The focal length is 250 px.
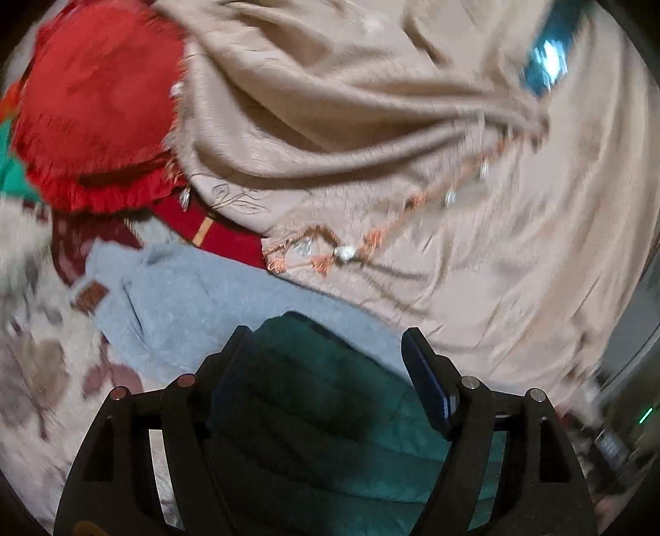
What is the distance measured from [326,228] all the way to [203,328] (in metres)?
0.184

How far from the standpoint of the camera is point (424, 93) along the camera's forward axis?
288 millimetres

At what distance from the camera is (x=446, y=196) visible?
34.1cm

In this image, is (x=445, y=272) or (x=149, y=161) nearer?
(x=149, y=161)

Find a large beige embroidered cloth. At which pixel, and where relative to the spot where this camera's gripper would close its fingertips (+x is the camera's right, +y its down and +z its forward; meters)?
(412, 144), offset (0.116, -0.205, 0.169)

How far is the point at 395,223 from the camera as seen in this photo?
337 millimetres

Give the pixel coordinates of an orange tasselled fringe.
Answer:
[321, 264]

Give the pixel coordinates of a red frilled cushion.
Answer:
(95,107)

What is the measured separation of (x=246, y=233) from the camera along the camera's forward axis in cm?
32.6

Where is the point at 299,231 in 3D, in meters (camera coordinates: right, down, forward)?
(-0.034, -0.048, 0.309)

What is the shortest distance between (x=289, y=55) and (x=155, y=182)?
283 mm

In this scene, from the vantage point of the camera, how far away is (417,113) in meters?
0.272

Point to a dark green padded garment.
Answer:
(330,405)

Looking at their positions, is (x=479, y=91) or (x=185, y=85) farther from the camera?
(x=479, y=91)

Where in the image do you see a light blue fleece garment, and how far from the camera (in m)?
(198, 300), 0.238 m

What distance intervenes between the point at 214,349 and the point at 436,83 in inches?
17.98

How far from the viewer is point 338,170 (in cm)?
30.4

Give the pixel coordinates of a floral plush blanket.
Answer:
(36, 363)

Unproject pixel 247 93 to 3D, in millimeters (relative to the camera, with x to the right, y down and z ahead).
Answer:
(-110, -245, 277)

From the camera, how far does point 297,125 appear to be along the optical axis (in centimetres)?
30.2

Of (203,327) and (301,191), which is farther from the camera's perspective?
(301,191)

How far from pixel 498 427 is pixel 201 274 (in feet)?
0.952

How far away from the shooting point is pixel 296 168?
0.975 feet
